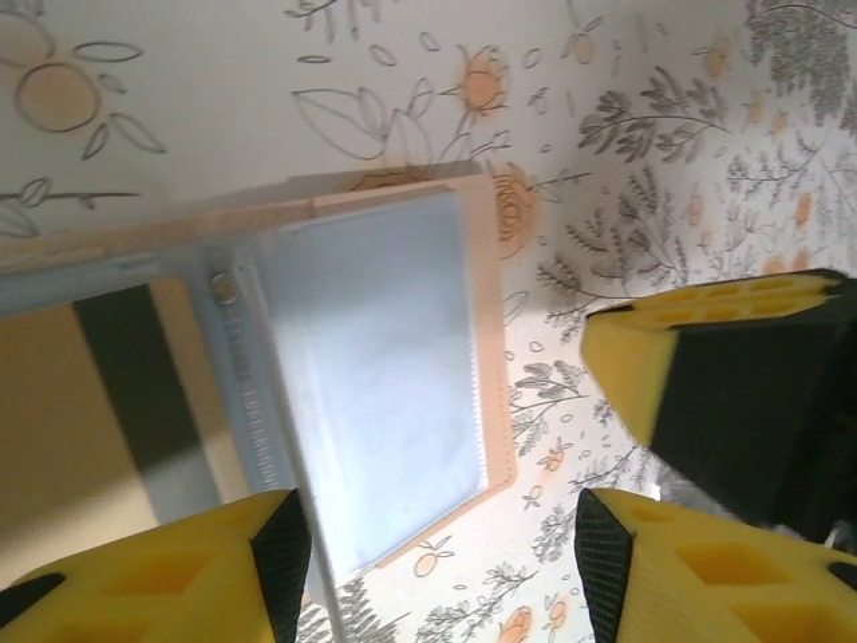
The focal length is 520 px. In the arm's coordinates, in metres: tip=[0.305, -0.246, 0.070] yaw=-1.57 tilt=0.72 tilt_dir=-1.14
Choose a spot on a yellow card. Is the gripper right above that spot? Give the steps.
Yellow card: at (66, 415)
Going straight down, the gripper lands at: (325, 436)
Gap right in the picture ≈ -0.052 m
Gap up in the picture ≈ 0.018 m
Picture right, in the arm's axes = (cos(yaw), sin(yaw)) = (cos(-1.57), sin(-1.57)) = (0.001, -1.000)
Picture up, in the arm's axes = (-sin(yaw), cos(yaw)) = (1.000, 0.001)
Move = gap right * picture right + gap up * picture up = -0.052 * (0.001, -1.000) + 0.018 * (1.000, 0.001) = (0.018, 0.052) m
Goal = tip + move = (0.305, -0.246) + (0.018, 0.052) = (0.323, -0.194) m
Distance to move = sqrt(0.018^2 + 0.052^2) = 0.055 m
Lined up (within 0.02 m)? 0.055 >= 0.02, so no
